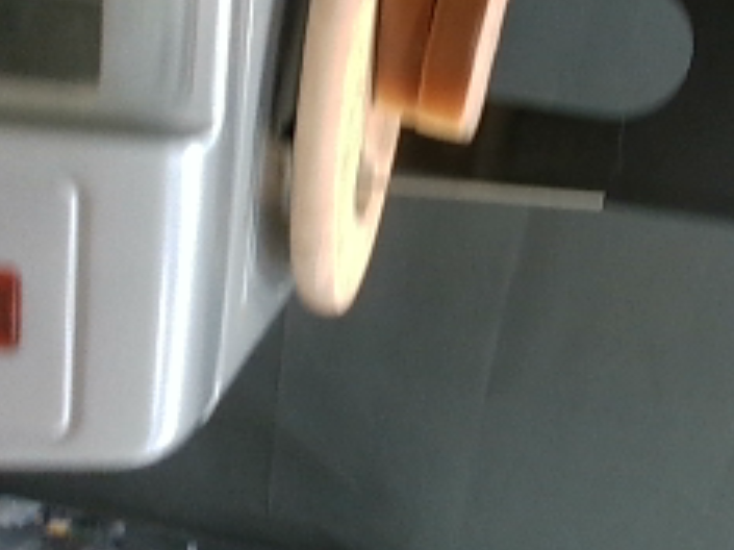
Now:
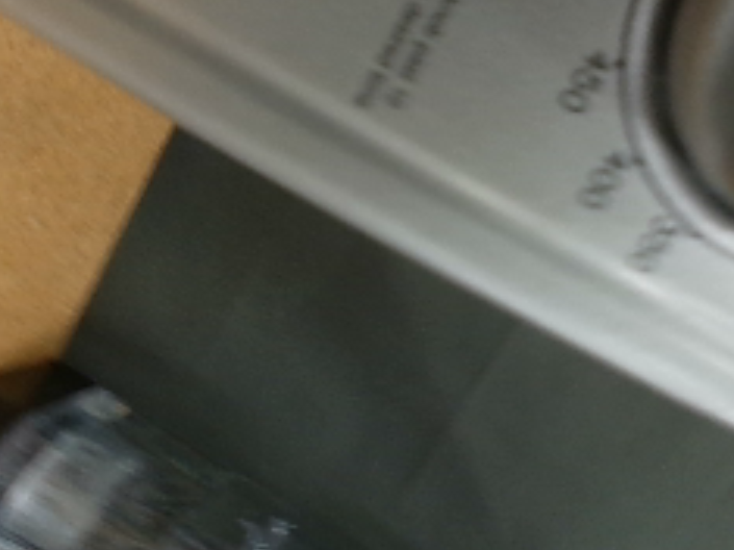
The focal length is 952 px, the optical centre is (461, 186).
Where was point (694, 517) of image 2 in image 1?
[481, 423]
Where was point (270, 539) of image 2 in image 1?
out of view
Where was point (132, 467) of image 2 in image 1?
out of view
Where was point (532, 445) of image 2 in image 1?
[344, 418]
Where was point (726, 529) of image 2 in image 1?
[507, 423]
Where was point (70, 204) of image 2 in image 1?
out of view
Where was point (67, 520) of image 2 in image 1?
out of view
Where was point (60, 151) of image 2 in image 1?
out of view
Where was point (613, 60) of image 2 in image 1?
out of view
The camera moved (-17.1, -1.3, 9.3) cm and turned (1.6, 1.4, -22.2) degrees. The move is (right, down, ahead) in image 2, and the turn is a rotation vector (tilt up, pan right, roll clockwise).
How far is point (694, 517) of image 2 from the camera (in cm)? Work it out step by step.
Match in image 1: (481, 423)
Lens distortion: small
Corrected for the turn = (481, 423) rotated by (-1.6, -1.4, 22.2) degrees = (361, 436)
Shift in x = 361 − 694 = -333 px
Pixels from centre = 361 − 461 = -100 px
Depth = (focal length × move right − pixels from centre × move ahead) / shift = (952 × (-17.1) − (-100) × 9.3) / (-333) = (-16279.2 − (-930)) / (-333) = -15349.2 / (-333) = 46.1 cm
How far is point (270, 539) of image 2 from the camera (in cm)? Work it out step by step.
Match in image 1: out of view, so can't triangulate
Depth ≈ 50.5 cm
